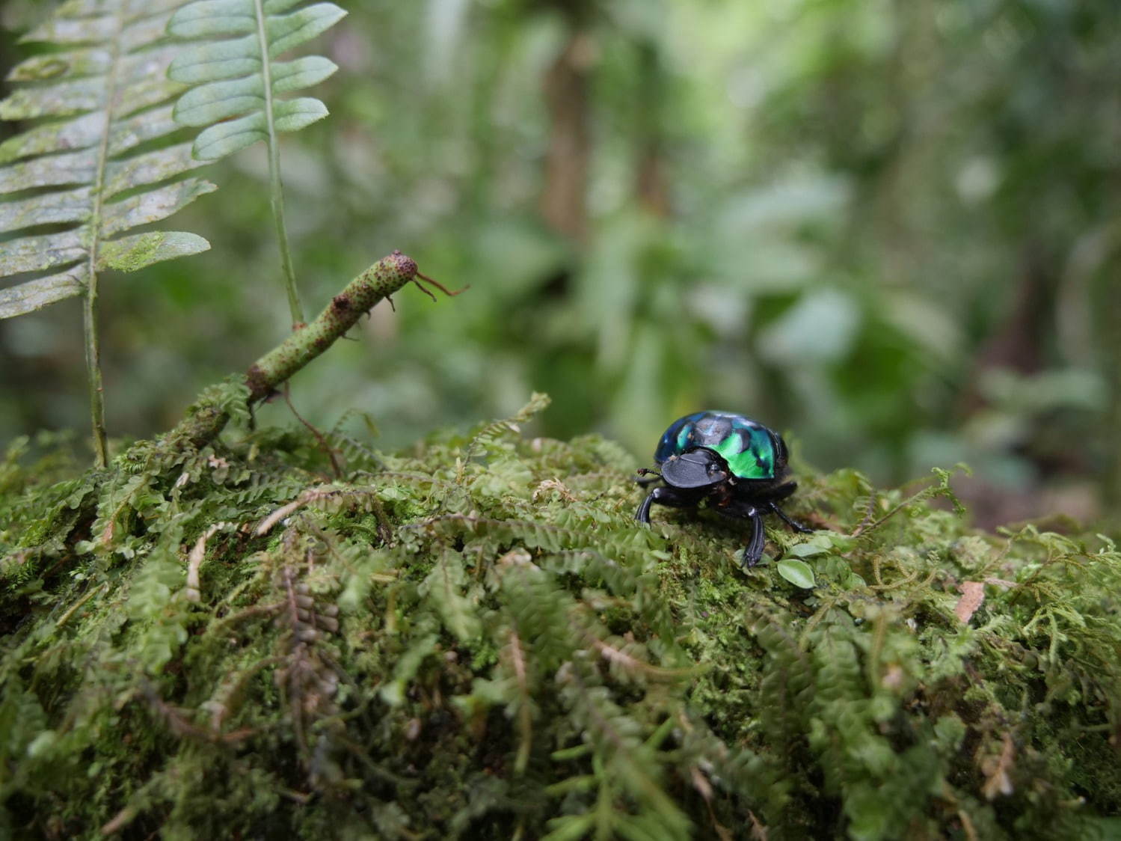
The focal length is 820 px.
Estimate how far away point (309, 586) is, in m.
0.092
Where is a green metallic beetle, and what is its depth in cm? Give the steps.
Pixel: (722, 472)
Edge pixels: (657, 450), (810, 530)
Apparent size = √((810 − 657)² + (530 − 450)²) = 173 px
Physical size ≈ 2.4 cm
Depth = focal length × physical size ÷ apparent size = 820 × 2.4 ÷ 173 = 11.4 cm
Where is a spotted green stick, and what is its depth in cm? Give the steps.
Pixel: (309, 341)
Edge pixels: (168, 438), (415, 262)
Apparent size = √((415 − 168)² + (438 − 262)²) = 303 px
Physical size ≈ 4.2 cm
Depth = focal length × physical size ÷ apparent size = 820 × 4.2 ÷ 303 = 11.4 cm
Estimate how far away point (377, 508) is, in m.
0.106
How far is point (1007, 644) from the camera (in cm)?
10.1
